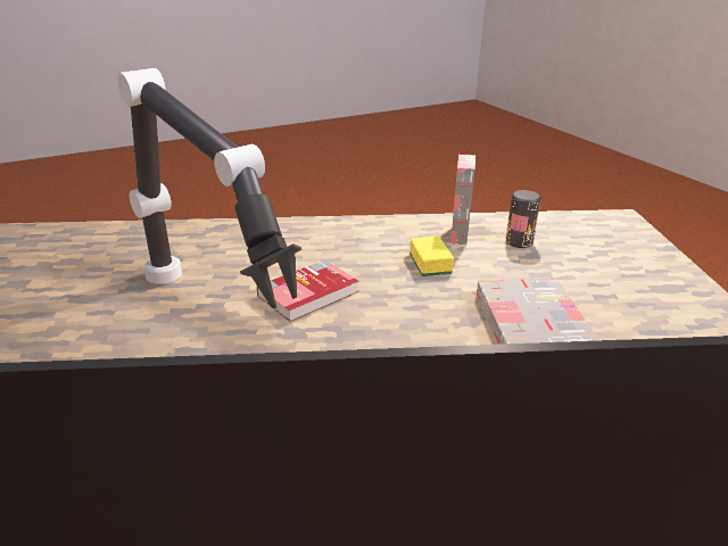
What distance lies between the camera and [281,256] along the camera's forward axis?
0.896 metres

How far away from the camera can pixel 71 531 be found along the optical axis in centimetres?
98.4

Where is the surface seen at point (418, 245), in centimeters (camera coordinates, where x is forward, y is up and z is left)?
(132.5, 6.2, -12.0)

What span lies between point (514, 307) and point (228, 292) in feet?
1.869

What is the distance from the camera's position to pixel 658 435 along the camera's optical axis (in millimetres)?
970

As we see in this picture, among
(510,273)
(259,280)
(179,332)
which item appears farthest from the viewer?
(510,273)

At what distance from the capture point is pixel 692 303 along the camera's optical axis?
1203mm

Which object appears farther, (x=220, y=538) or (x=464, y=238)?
(x=464, y=238)

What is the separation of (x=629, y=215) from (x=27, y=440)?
1433mm

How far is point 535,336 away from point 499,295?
13.8cm

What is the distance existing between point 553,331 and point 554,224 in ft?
1.755

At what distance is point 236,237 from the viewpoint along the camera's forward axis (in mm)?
1440

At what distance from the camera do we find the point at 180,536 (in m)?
1.009

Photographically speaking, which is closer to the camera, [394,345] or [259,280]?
[259,280]

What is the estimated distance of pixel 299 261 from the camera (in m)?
1.340

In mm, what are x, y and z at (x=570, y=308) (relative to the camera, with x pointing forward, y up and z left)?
(1119, -67, -387)

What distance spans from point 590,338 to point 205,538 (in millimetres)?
746

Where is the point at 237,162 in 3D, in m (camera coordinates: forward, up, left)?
(0.935, 0.173, 0.198)

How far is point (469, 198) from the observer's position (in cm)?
135.6

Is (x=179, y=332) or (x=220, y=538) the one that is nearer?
(x=220, y=538)

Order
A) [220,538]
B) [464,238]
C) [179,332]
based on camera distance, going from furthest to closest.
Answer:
[464,238] > [179,332] > [220,538]

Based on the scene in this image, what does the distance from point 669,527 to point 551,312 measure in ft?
1.465

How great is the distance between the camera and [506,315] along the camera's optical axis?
1.098 metres
